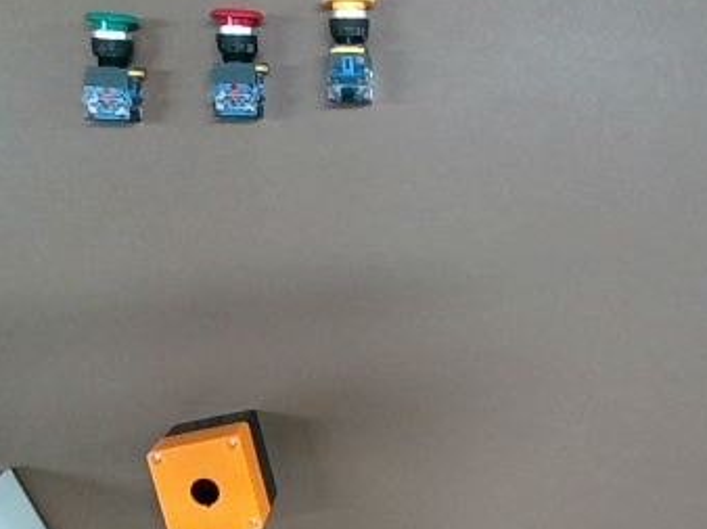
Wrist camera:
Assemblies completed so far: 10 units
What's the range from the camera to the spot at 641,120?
It's roughly 609 mm from the lens.

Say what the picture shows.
Three push-button switches with green, red and yellow-orange tops lie on a plain grey-brown surface, with an orange and black box that has a round hole below them.

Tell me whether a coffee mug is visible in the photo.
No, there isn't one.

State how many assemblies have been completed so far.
10 units

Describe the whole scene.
A plain grey-brown surface is seen from above, with three push-button switches in a row near the top left, their caps green, red and yellow-orange. Near the bottom is an orange box with a black base and a round hole in its face, and part of a pale grey object shows in the lower left corner. The right side of the surface is empty.

